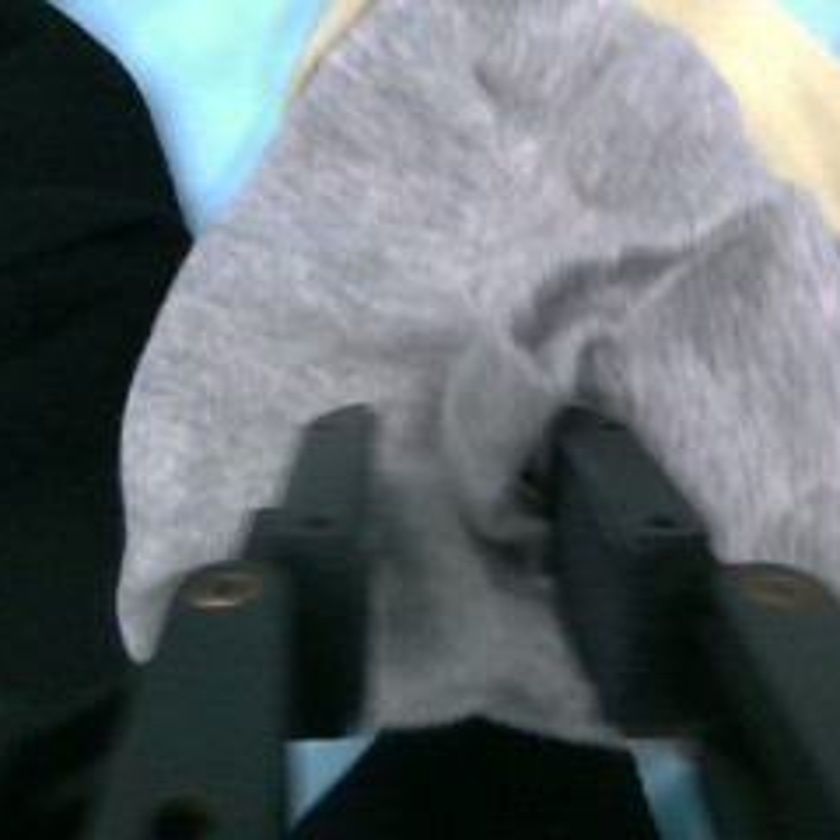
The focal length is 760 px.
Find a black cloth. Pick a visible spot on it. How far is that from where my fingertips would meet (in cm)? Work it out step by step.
Where the fingertips would meet: at (453, 470), depth ≈ 11.4 cm
Black cloth: at (467, 778), depth ≈ 13.4 cm
Ahead = object depth - fingertip depth = 13.4 - 11.4 = 2.0 cm
Right of the fingertips ≈ 0.4 cm
Down from the fingertips ≈ 5.6 cm
Total distance = sqrt(ahead^2 + right^2 + down^2) = sqrt(2.0^2 + 0.4^2 + 5.6^2) = 6.0 cm
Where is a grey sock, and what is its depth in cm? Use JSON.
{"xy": [509, 243], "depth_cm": 10.4}
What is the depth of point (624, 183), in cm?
10.2
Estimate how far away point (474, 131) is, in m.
0.108
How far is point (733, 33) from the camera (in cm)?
12.7
